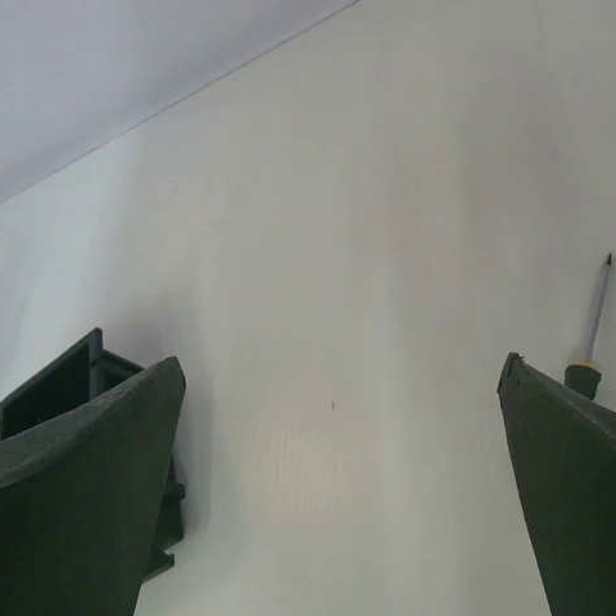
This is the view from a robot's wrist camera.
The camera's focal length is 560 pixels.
Q1. Looking down the gripper's axis, how far ahead of the tips is the bin at (62, 385)? Tell me briefly. (Use "null" if it's out of view.)
A1. The bin at (62, 385): 149 mm.

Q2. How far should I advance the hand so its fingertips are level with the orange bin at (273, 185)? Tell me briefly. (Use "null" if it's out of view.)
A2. null

